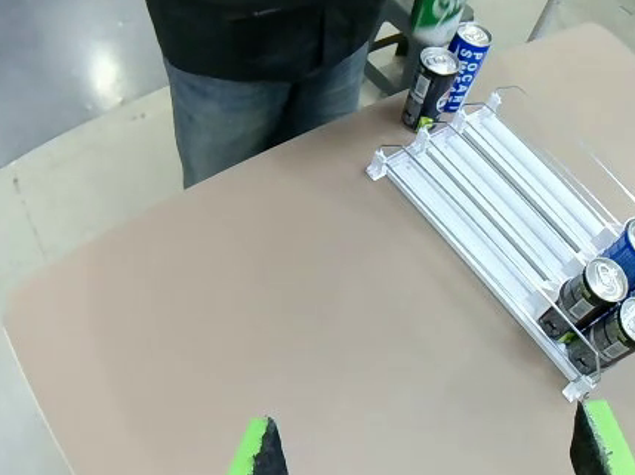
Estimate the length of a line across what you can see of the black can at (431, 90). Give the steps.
Real span ≈ 5.1 cm
Edge pixels: (412, 84), (449, 96)
Span in pixels = √((449 - 412)² + (96 - 84)²) = 39 px
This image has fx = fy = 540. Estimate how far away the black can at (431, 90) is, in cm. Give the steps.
Distance = focal length × real span / span in pixels = 540 × 5.1 / 39 = 70.6 cm
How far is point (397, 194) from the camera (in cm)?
66.7
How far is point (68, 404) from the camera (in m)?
0.465
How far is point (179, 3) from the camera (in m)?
0.535
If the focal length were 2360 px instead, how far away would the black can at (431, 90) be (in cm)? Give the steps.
Distance = focal length × real span / span in pixels = 2360 × 5.1 / 39 = 308.6 cm
